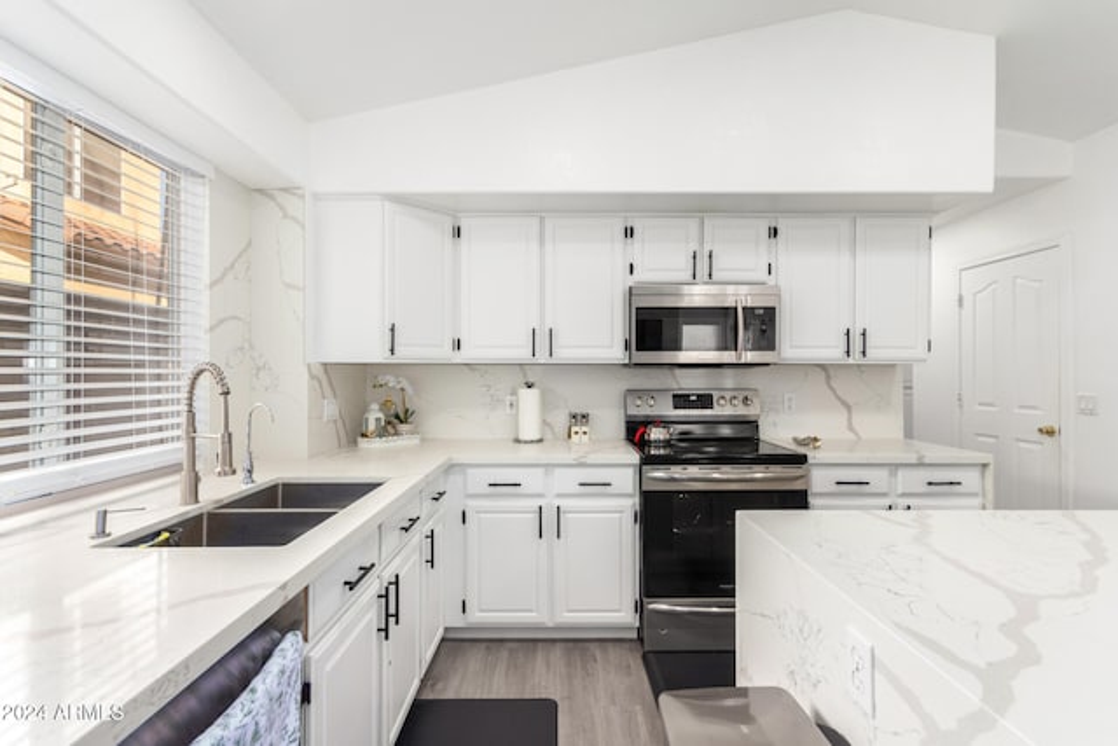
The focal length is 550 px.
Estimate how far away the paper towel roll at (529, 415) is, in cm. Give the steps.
Endpoints: (530, 380), (529, 443)
True span ≈ 34.1 cm
Span in the image = √((530 - 529)² + (443 - 380)²) = 63 px
Depth = focal length · true span / span in the image = 550 · 34.1 / 63 = 297.7 cm
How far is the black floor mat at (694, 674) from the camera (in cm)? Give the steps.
Endpoints: (646, 674), (735, 674)
True span ≈ 37.7 cm
Span in the image = 735 - 646 = 89 px
Depth = focal length · true span / span in the image = 550 · 37.7 / 89 = 233.0 cm
